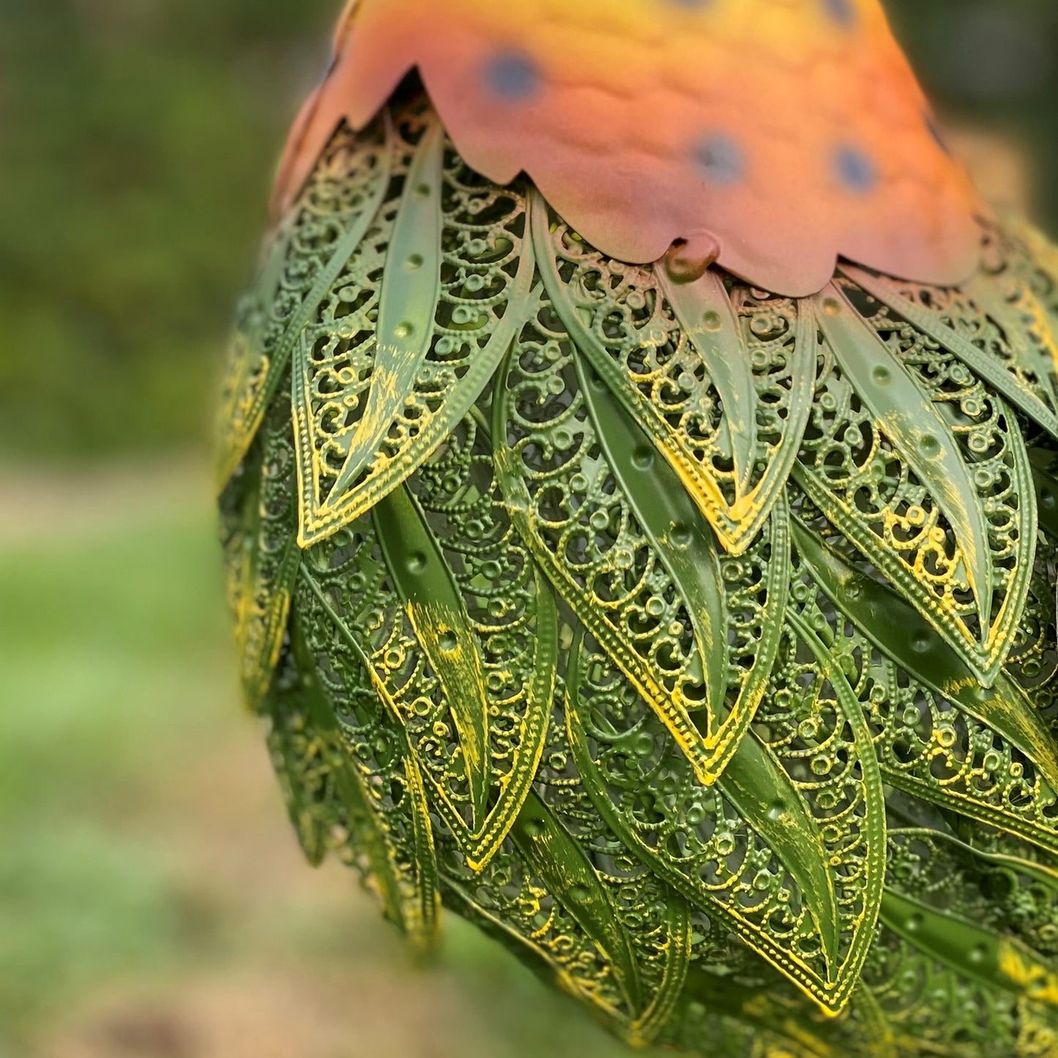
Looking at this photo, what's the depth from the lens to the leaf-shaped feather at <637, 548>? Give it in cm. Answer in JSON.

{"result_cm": 23.8}

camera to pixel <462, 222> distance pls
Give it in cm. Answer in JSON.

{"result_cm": 25.4}

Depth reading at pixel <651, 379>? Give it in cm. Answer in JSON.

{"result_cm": 23.9}

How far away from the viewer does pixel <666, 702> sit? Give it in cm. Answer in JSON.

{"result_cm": 23.8}

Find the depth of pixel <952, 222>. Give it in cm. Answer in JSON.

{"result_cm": 26.2}

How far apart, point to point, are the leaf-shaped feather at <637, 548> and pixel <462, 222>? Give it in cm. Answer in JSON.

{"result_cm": 5.6}

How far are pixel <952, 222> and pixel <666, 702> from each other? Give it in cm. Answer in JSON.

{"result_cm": 8.7}

